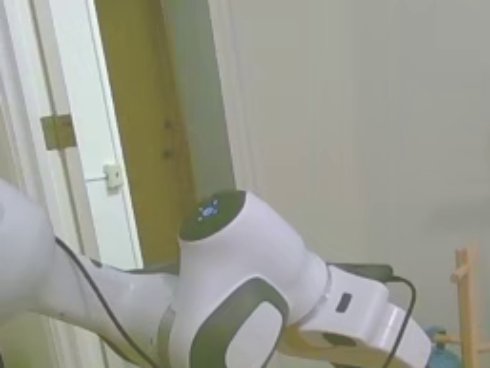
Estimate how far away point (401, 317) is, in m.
0.718
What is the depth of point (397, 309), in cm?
71.9
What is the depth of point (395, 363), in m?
0.743
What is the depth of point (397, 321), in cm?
71.5
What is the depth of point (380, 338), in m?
0.707
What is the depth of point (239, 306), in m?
0.634
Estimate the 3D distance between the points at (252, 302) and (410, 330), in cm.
17.3
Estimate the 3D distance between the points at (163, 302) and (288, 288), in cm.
11.4
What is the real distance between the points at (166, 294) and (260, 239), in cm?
10.5
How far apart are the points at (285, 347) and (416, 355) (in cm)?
17.6
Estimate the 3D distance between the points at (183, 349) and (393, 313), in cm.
20.8
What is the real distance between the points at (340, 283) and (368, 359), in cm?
9.4
